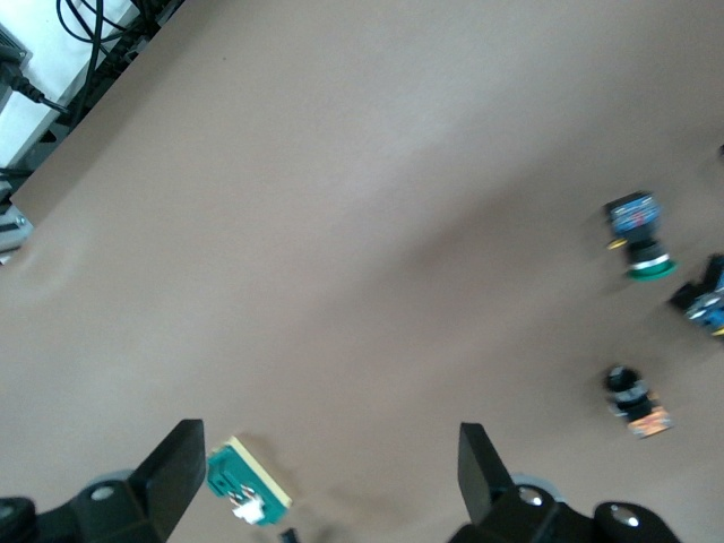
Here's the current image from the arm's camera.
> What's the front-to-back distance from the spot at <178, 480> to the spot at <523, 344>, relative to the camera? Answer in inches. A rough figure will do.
14 in
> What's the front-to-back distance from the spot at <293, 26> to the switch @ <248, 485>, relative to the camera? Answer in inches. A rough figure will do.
5 in
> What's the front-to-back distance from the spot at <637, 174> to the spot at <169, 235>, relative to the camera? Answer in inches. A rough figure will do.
4 in
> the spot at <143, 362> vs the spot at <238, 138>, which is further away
The spot at <143, 362>
